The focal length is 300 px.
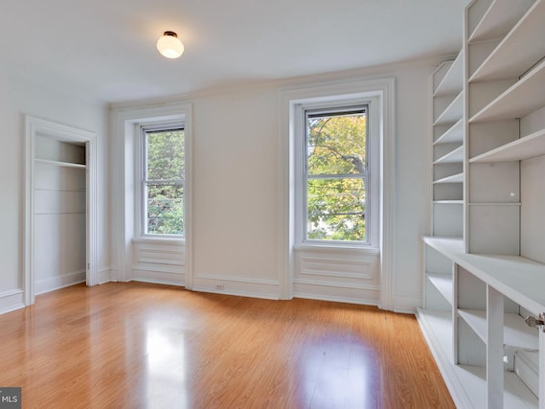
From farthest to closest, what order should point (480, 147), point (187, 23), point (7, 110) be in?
point (7, 110) → point (187, 23) → point (480, 147)

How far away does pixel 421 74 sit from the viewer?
3.14 meters

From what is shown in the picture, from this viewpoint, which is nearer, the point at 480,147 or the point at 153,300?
the point at 480,147

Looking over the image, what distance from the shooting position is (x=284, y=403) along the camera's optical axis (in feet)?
5.63

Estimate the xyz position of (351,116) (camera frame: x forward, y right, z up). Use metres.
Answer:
(3.64, 0.96, 1.07)

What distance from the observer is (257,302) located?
3.49 metres

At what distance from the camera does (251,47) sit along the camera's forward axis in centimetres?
279

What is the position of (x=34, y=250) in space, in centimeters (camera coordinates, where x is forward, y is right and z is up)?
(334, -277, -53)

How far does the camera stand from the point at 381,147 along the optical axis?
3.32 meters

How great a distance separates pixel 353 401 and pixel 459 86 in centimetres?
276

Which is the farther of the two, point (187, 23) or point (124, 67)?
point (124, 67)

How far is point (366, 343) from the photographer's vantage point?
248 centimetres

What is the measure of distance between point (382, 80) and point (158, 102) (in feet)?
9.61

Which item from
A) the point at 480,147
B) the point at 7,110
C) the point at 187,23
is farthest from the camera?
the point at 7,110

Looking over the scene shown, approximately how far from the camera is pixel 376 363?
2171 mm

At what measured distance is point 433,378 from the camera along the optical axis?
6.54ft

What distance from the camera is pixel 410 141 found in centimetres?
318

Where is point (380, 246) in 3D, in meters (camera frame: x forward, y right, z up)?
(3.37, 1.21, -0.47)

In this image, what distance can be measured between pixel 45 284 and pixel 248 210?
111 inches

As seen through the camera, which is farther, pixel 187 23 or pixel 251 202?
pixel 251 202

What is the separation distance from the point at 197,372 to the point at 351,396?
100 cm

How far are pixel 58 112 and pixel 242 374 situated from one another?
3746mm

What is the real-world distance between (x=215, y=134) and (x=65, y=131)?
1.89m
